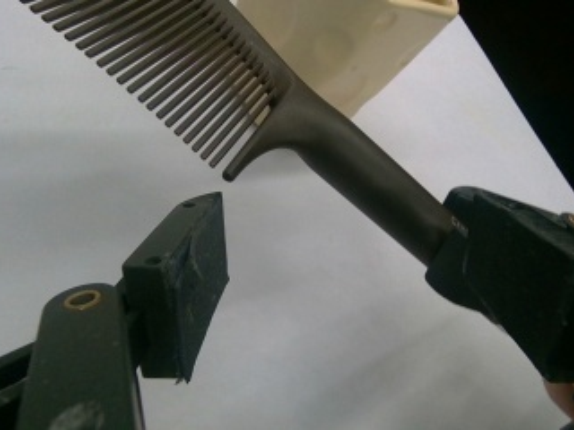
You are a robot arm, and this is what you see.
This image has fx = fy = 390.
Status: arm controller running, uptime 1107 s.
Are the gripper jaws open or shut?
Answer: Open
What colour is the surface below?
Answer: The surface is a pale greyish white.
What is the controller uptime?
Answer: The controller uptime is 1107 s.
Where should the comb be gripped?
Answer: By its handle, avoiding the teeth.
I need to know if the comb at x=286, y=99 is closer than 20 cm to the camera.
Answer: yes
